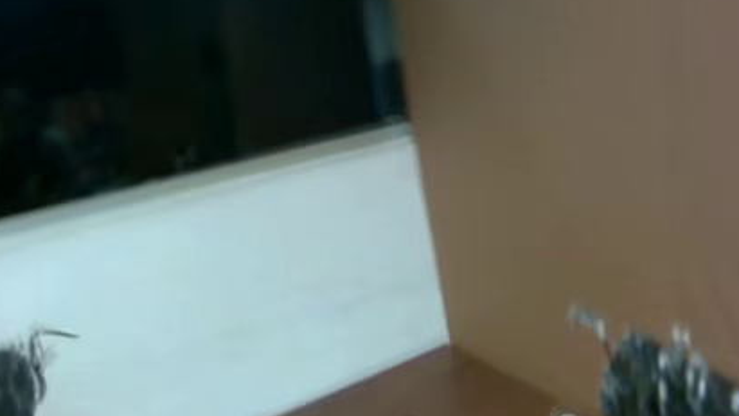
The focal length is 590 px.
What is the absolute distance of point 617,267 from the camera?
0.702 meters

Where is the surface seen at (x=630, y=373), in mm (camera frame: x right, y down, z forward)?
(39, 25, 96)

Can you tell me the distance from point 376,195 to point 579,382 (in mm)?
382

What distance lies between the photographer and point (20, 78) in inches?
27.45

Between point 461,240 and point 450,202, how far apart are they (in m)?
0.061

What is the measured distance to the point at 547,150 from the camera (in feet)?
2.413

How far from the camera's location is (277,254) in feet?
2.804

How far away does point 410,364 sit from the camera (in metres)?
0.991

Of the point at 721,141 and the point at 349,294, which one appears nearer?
the point at 721,141

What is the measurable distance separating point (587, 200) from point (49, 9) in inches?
28.05

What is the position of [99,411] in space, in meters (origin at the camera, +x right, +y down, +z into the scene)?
(-0.354, 0.267, 0.740)

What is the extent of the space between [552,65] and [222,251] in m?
0.487

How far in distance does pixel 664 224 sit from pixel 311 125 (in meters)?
0.497

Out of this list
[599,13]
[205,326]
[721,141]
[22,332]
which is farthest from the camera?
[205,326]

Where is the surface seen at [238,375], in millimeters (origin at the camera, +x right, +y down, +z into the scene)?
(-192, 243, 842)

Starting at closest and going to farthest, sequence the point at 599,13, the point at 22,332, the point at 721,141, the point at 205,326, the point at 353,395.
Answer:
1. the point at 721,141
2. the point at 599,13
3. the point at 22,332
4. the point at 205,326
5. the point at 353,395

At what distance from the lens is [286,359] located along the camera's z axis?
88.2 centimetres

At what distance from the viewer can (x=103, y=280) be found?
0.724m

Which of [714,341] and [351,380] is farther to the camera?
[351,380]

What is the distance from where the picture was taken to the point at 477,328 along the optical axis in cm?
96.0

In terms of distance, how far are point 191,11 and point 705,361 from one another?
29.59 inches

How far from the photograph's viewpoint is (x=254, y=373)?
0.856m

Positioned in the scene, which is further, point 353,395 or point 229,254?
point 353,395
